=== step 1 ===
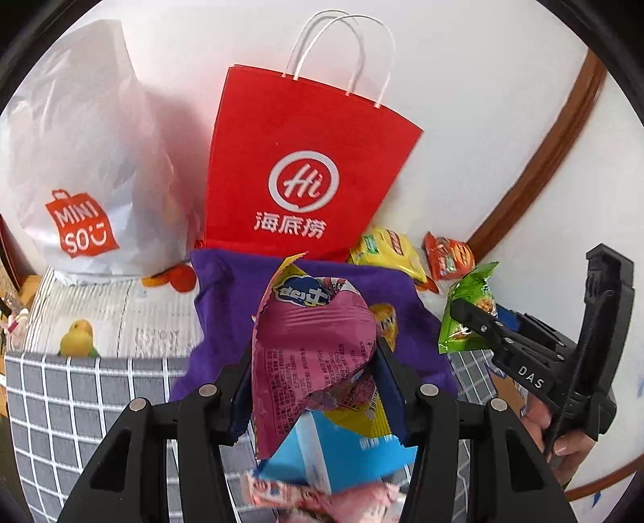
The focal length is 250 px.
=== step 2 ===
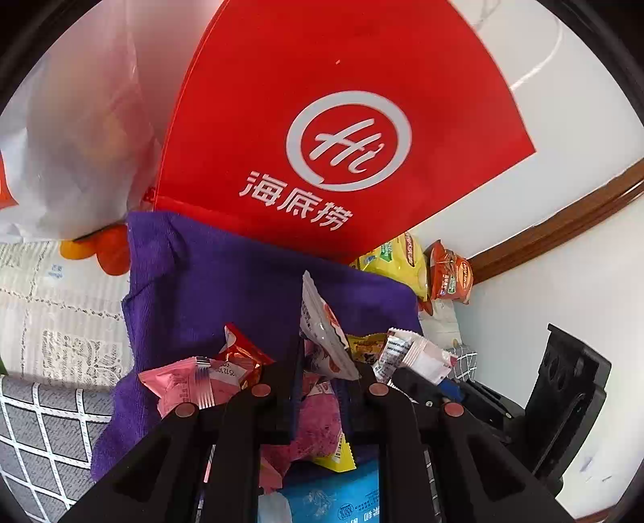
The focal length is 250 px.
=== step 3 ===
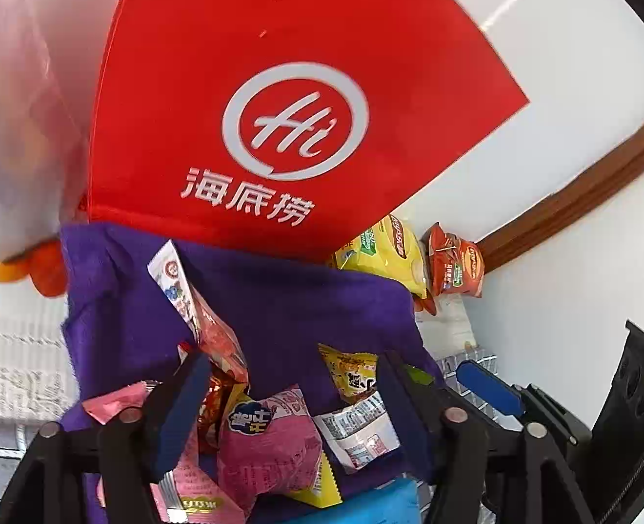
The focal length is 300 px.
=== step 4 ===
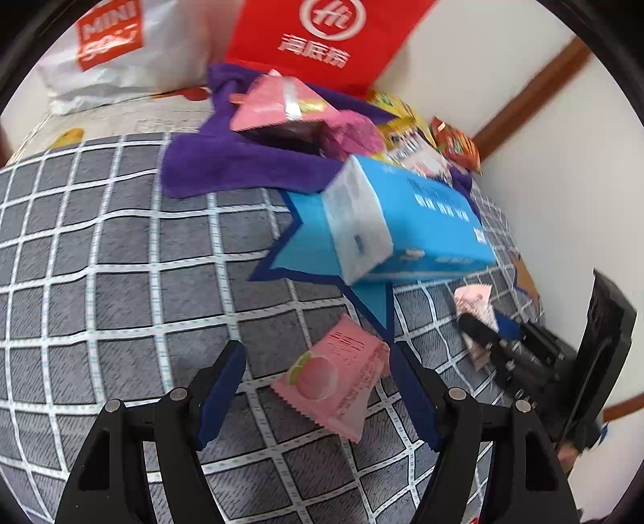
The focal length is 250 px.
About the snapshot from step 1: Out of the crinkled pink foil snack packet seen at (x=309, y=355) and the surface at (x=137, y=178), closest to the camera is the crinkled pink foil snack packet seen at (x=309, y=355).
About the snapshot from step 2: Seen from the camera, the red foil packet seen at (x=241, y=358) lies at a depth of 176 millimetres.
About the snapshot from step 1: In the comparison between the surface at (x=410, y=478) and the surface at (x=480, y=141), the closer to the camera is the surface at (x=410, y=478).
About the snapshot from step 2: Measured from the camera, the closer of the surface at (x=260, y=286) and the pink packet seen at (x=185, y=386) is the pink packet seen at (x=185, y=386).
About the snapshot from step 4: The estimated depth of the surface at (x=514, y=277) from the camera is 339 millimetres.
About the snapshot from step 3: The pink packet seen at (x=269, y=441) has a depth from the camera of 153 millimetres.
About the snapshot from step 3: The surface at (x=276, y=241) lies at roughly 250 millimetres from the camera.
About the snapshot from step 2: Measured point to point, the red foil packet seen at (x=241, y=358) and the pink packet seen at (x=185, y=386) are 65 millimetres apart.
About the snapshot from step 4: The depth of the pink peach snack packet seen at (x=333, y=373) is 124 millimetres.
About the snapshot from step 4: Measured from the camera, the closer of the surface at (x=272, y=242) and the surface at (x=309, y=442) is the surface at (x=309, y=442).
